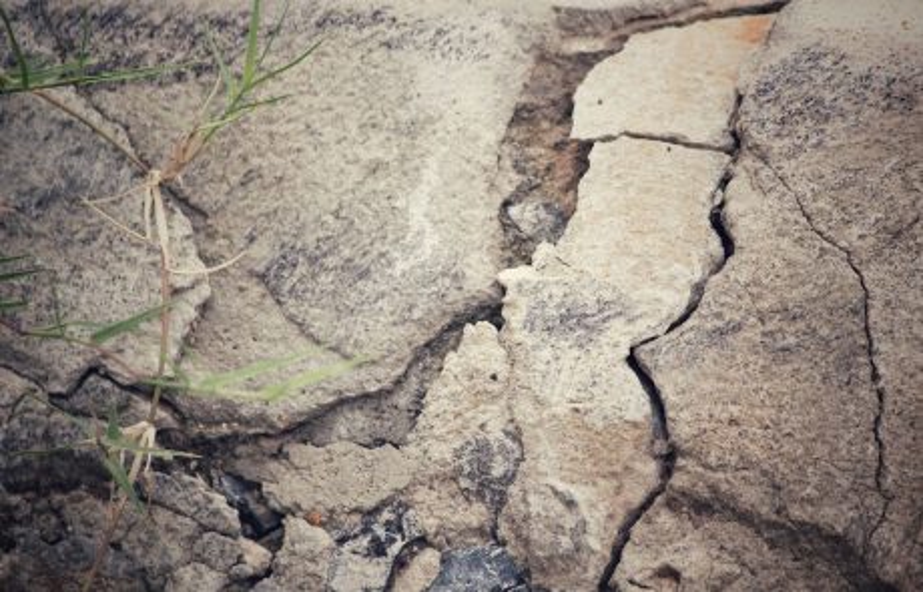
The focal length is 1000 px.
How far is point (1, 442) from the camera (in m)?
0.493
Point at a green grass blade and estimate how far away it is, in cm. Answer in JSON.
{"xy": [247, 372], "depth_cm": 35.9}
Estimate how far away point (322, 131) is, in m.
0.517
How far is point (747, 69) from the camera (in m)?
0.507
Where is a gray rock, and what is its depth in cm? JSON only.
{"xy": [671, 83], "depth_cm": 51.4}
